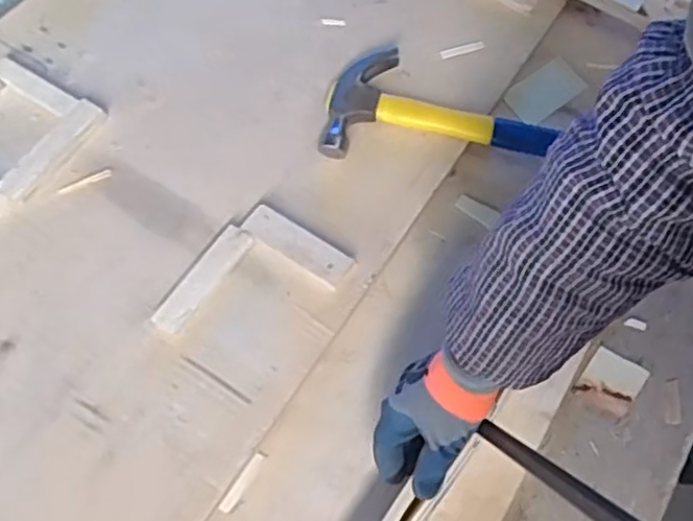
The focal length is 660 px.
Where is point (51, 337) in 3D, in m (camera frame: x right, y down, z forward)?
(-0.257, 0.066, 0.655)

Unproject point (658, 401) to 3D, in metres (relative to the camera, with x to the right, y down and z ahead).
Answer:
(0.295, 0.134, 0.600)

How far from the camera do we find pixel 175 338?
634 mm

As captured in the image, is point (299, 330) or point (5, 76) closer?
point (299, 330)

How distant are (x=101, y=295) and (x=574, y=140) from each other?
46.7 centimetres

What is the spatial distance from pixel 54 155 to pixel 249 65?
21.1 centimetres

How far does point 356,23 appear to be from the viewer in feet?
2.418

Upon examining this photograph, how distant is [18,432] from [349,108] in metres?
0.405

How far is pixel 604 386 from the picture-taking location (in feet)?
1.997

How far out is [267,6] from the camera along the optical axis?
2.483ft

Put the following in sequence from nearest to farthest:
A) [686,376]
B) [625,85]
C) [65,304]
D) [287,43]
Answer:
1. [625,85]
2. [686,376]
3. [65,304]
4. [287,43]

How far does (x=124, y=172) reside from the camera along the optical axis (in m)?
0.705

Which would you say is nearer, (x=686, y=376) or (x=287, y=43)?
(x=686, y=376)

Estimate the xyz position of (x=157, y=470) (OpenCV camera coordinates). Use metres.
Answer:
(-0.151, 0.171, 0.601)

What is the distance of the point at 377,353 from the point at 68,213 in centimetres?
32.6

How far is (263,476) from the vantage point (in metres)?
0.613

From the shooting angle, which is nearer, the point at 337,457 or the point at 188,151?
the point at 337,457

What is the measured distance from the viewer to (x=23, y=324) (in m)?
0.662

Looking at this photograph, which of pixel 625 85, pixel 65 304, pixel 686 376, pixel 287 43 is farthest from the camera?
pixel 287 43

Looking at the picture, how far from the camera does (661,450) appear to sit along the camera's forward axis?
58.9 cm

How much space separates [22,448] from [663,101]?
22.71 inches

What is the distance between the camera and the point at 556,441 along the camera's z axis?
59.9 centimetres

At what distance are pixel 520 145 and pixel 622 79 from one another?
32.9cm
